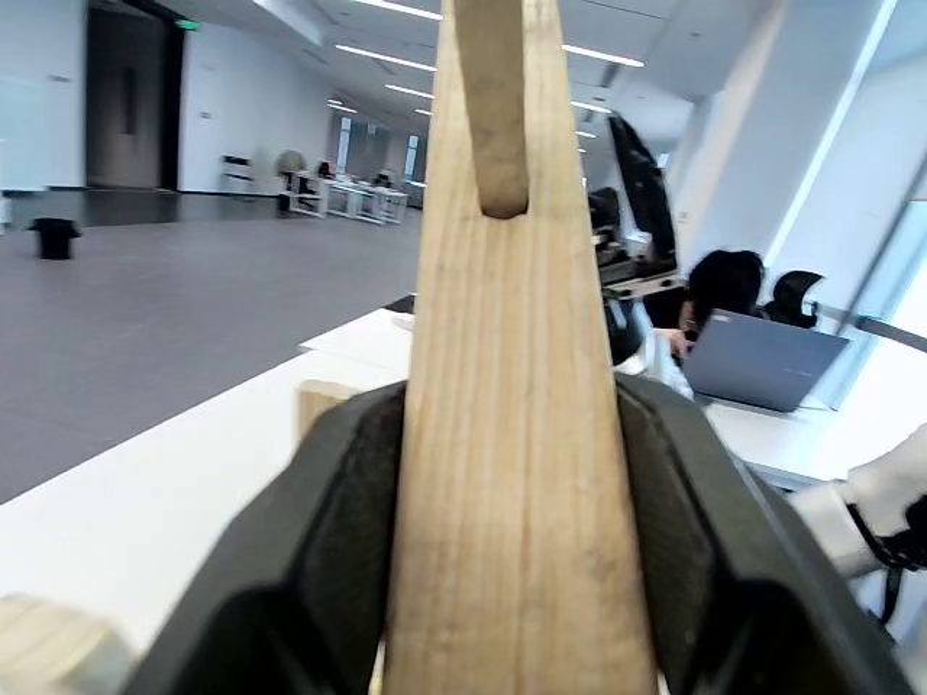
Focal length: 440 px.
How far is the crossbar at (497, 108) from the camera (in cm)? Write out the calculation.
Physical size ~ 1.1 cm
Opposite edges: (466, 110), (523, 108)
Size in pixels = sqrt((523 - 466)**2 + (110 - 108)**2) = 57 px
Depth = focal length * physical size / size in pixels = 440 * 1.1 / 57 = 8.5 cm
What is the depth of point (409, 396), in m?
0.084
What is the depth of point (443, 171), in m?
0.107
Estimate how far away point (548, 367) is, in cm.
8.6
